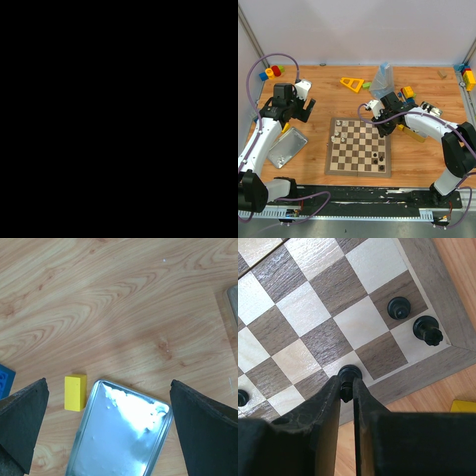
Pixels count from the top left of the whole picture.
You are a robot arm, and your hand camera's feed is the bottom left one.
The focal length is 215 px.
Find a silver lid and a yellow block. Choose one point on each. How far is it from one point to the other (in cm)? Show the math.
Silver lid: at (120, 431), depth ≈ 31.8 cm
Yellow block: at (76, 391), depth ≈ 30.6 cm
Difference in the image plane ≈ 8.8 cm
Depth difference = 31.8 − 30.6 = 1.2 cm
Total distance = √(difference in the image plane² + depth difference²) = √(8.8² + 1.2²) = 8.9 cm
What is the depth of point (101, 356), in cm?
31.6
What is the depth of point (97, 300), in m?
0.310
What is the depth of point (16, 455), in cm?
9.9
